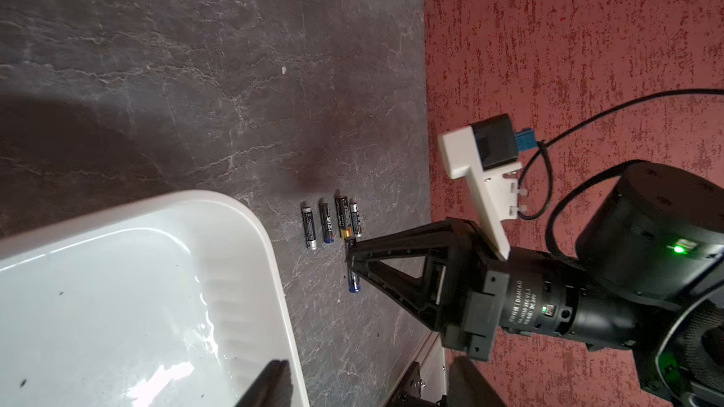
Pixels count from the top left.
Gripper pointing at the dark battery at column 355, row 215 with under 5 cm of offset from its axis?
No.
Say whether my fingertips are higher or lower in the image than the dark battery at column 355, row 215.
Lower.
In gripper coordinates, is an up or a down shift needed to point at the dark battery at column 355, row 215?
Down.
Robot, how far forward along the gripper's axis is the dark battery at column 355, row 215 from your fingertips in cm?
28.4 cm.
